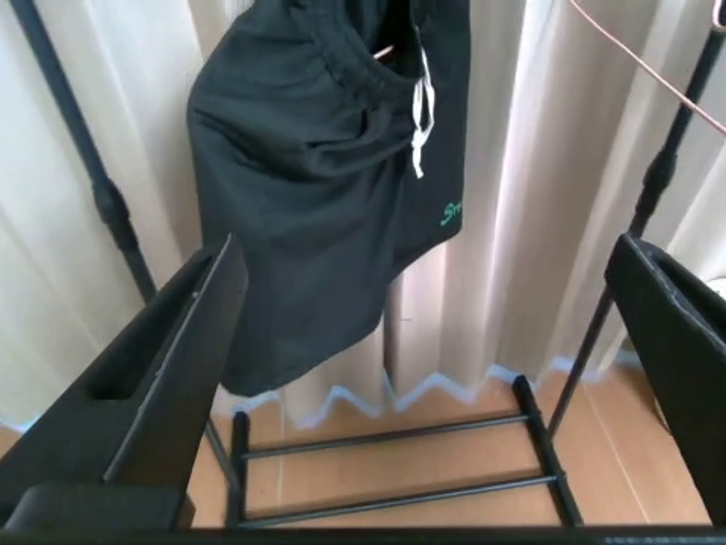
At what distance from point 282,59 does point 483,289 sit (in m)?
0.728

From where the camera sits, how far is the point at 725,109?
0.805 metres

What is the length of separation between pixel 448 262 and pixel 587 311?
0.451 m

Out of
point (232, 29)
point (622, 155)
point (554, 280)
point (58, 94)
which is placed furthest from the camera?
point (554, 280)

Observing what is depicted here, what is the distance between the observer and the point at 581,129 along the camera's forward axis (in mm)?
824

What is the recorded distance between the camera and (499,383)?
136.3 cm

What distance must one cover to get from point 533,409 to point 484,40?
93.3 centimetres

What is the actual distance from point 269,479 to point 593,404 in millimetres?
861

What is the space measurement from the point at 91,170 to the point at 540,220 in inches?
30.70

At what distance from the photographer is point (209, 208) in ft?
1.483

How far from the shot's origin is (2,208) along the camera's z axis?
2.748ft

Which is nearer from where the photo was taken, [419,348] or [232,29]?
[232,29]

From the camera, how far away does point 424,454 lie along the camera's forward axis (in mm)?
1229

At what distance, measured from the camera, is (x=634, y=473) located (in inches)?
45.72

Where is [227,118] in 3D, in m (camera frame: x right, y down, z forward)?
(-0.107, -0.122, 0.401)

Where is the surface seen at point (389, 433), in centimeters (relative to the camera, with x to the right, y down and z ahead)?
(6.9, 41.0, 126.9)

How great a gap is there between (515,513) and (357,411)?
18.16 inches

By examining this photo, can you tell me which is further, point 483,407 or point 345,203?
point 483,407

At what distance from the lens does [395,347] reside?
1.157 metres

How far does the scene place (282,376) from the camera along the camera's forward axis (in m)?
0.606

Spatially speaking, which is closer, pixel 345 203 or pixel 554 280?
pixel 345 203

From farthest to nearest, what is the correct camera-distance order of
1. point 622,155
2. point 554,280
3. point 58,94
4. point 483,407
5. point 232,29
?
point 483,407 > point 554,280 > point 622,155 > point 58,94 > point 232,29

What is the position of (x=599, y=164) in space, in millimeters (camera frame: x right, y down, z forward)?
(415, -190, 844)
